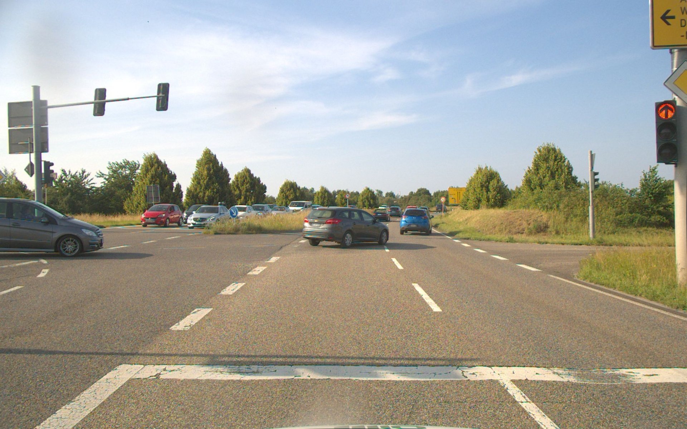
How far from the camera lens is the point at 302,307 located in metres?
8.92

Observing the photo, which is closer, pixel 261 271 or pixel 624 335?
pixel 624 335

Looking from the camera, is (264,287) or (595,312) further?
(264,287)

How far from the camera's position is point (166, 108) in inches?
1187

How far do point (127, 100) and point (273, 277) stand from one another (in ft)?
70.0

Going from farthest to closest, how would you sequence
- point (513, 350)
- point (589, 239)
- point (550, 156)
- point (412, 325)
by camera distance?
point (550, 156), point (589, 239), point (412, 325), point (513, 350)

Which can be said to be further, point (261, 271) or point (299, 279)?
point (261, 271)

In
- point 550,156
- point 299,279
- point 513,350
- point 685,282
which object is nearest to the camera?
point 513,350

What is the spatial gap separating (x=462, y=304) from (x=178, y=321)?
4455 mm

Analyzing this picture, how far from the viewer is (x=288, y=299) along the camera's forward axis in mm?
9730

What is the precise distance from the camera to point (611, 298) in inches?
411

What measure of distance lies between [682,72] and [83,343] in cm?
1108

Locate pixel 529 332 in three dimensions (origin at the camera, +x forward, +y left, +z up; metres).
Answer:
(7.40, -2.31, -1.48)

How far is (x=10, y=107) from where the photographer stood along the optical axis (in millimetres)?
31329

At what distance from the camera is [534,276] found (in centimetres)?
1359

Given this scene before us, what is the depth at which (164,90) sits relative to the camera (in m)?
30.3

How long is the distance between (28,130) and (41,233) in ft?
59.2

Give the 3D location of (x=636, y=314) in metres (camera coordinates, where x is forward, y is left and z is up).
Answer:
(8.83, -4.39, -1.51)

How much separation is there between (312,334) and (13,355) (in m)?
3.20

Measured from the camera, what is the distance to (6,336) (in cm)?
669

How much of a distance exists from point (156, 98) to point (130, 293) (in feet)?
72.3

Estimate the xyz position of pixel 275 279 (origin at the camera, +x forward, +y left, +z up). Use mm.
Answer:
(12262, 1557, -1379)

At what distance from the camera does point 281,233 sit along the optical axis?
104ft
